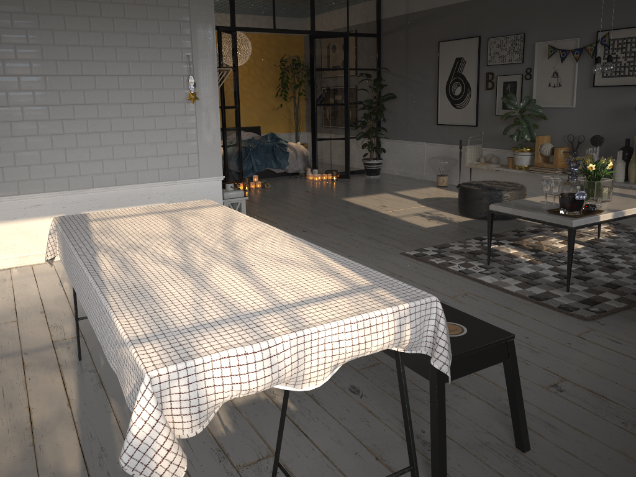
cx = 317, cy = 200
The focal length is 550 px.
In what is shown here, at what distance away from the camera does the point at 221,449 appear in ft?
7.02

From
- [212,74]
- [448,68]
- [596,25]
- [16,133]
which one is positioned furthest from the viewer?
[448,68]

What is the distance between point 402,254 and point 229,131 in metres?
4.13

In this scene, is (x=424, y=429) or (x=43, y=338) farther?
(x=43, y=338)

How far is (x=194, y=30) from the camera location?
5026 millimetres

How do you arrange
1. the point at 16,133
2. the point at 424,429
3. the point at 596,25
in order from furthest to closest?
the point at 596,25 → the point at 16,133 → the point at 424,429

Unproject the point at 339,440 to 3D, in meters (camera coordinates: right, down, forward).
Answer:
(0.09, 0.95, 2.18)

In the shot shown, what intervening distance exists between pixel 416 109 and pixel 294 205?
10.2 feet

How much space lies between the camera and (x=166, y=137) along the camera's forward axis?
5046mm

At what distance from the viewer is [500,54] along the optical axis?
727 centimetres

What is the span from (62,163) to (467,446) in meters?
3.93

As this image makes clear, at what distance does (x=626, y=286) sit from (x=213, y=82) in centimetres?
382

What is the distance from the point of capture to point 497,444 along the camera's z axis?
7.01ft

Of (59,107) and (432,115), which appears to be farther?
(432,115)

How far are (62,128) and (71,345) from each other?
2.20 metres

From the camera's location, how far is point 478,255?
455 cm

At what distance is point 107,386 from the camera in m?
2.63

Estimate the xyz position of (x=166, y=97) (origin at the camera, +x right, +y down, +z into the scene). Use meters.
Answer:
(-1.38, -0.94, 4.99)

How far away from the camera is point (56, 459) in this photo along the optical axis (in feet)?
6.88

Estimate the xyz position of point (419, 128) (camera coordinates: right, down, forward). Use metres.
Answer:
(1.63, -1.16, 8.85)

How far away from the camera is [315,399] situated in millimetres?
2478

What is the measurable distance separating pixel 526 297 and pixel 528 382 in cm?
113

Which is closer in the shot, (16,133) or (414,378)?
(414,378)
